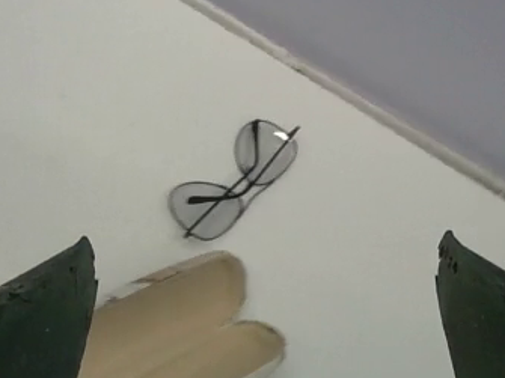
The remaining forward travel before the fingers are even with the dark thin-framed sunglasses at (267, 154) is 0.261 m.
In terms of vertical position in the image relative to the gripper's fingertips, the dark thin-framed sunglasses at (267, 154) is further up.
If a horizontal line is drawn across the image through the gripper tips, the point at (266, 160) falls above it.
